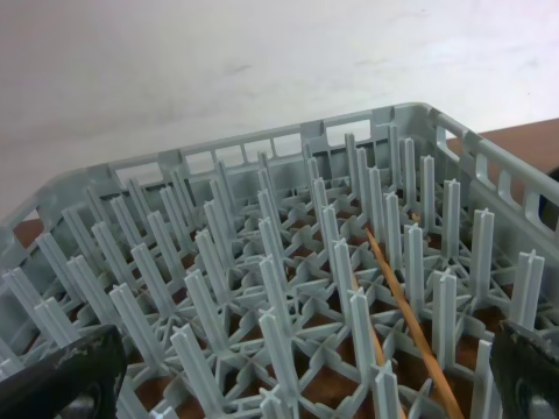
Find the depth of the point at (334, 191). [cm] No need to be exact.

50

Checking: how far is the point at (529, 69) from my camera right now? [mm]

562

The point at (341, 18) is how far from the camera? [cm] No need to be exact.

53

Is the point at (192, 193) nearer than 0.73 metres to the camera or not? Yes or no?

Yes.

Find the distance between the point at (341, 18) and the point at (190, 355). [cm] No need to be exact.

49

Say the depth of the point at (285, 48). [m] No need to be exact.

0.55

